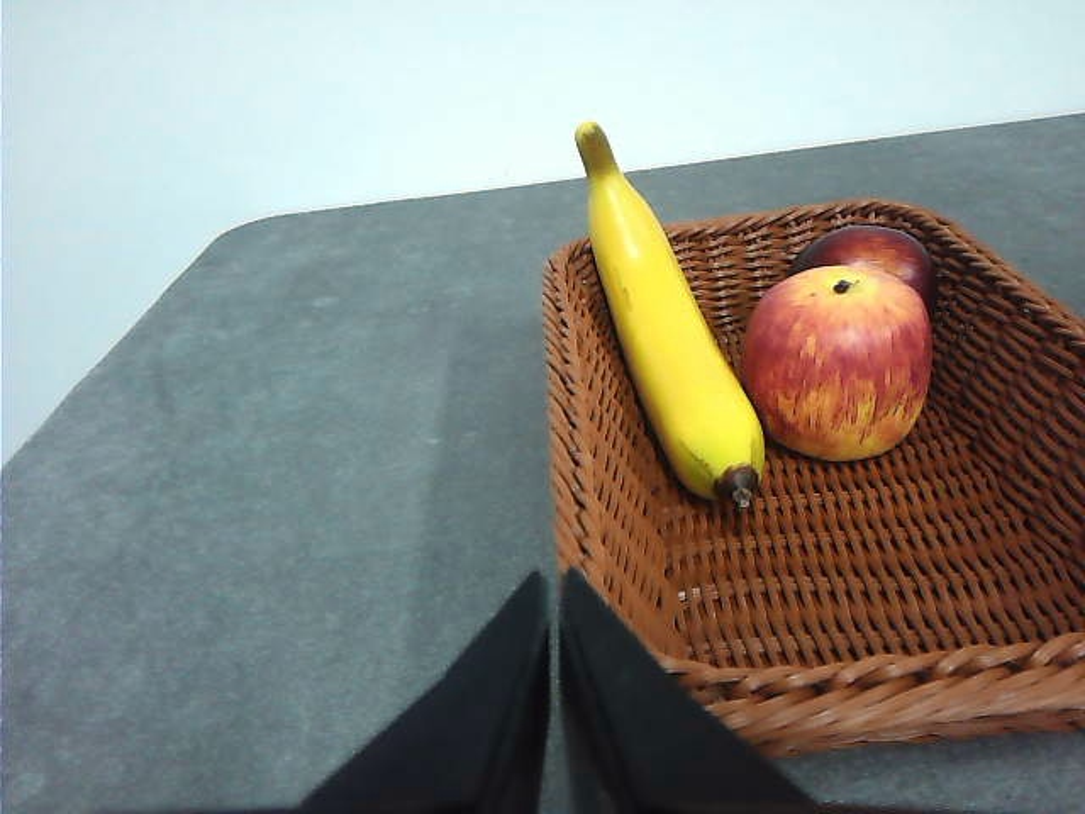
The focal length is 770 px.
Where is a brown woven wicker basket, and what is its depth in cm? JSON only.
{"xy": [814, 696], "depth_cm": 17.0}
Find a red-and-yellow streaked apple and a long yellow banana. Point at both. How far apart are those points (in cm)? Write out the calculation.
Red-and-yellow streaked apple: at (834, 360), depth ≈ 27.7 cm
Long yellow banana: at (670, 340), depth ≈ 31.9 cm
Gap in the image plane ≈ 5.4 cm
Depth gap = 31.9 − 27.7 = 4.2 cm
Straight-line distance = √(gap in the image plane² + depth gap²) = √(5.4² + 4.2²) = 6.8 cm
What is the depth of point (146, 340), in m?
0.509
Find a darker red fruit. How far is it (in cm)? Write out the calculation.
Location: (868, 253)
Edges: (816, 241), (933, 276)
Size in the image = √((933 − 816)² + (276 − 241)²) = 122 px
Physical size ≈ 5.0 cm
Depth = focal length × physical size ÷ size in the image = 770 × 5.0 ÷ 122 = 31.6 cm
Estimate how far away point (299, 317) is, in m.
0.511
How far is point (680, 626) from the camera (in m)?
0.252
